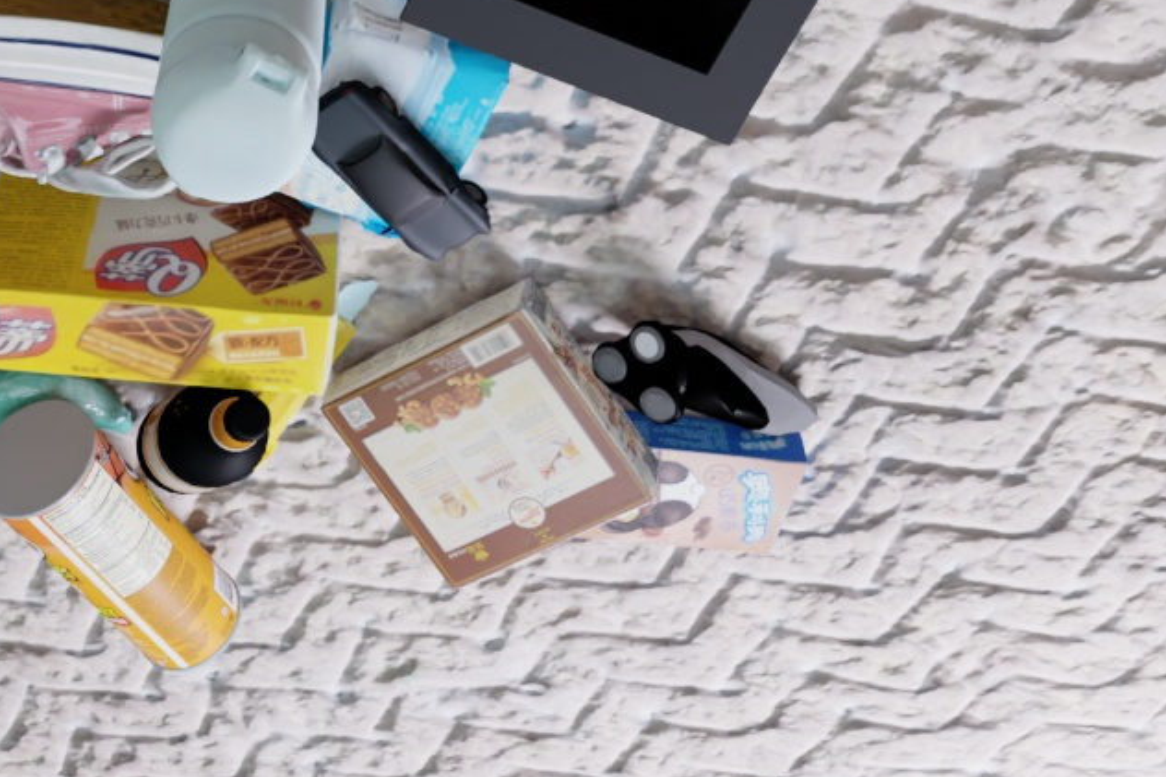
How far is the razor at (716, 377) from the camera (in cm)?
98.3
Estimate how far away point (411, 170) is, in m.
0.792
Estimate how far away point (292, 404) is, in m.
0.996
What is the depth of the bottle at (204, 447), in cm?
93.7
